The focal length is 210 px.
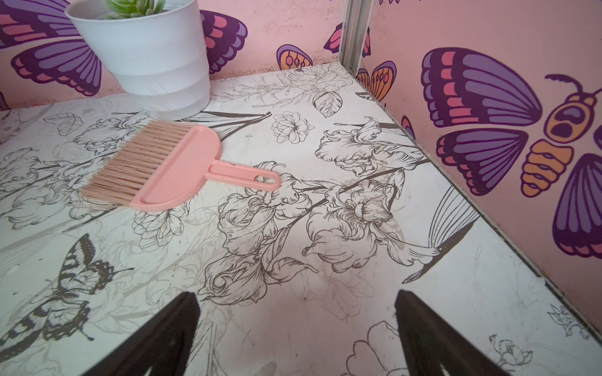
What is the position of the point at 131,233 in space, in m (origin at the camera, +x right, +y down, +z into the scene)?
(-0.149, 0.042, 0.192)

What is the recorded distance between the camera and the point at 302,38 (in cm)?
39.6

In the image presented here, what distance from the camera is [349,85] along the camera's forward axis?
1.139 ft

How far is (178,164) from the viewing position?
0.771 feet

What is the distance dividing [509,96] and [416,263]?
7.15 inches

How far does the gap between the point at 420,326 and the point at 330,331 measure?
90 mm

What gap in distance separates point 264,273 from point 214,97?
267mm

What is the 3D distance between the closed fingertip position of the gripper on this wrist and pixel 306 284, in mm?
77

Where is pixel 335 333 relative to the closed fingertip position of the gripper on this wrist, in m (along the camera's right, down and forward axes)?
(0.027, 0.048, 0.055)

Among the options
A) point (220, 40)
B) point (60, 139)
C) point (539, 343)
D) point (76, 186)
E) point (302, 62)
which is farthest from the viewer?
point (302, 62)

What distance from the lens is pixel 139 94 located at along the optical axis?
25.2cm

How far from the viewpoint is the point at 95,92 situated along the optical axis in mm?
358

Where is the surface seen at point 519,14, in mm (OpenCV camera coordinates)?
(201, -142, 190)

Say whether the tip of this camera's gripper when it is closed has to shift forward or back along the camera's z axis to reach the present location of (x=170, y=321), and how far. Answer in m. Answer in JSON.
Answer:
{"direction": "back", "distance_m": 0.017}

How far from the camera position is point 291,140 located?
0.880 ft

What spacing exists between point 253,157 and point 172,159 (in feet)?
0.289

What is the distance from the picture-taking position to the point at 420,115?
312mm

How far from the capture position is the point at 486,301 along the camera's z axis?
0.163 metres

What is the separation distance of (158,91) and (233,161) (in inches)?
4.68

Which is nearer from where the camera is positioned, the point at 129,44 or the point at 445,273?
the point at 445,273

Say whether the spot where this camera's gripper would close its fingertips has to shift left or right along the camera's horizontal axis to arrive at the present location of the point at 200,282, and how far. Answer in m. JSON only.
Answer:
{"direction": "left", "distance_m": 0.076}

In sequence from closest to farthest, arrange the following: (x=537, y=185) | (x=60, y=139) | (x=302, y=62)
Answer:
(x=537, y=185) < (x=60, y=139) < (x=302, y=62)

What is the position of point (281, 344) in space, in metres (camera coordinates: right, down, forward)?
(-0.010, 0.103, 0.145)

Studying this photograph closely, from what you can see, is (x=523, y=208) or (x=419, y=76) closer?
(x=523, y=208)

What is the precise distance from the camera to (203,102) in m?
0.300

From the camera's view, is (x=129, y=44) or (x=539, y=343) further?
(x=129, y=44)

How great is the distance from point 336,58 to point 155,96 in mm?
346
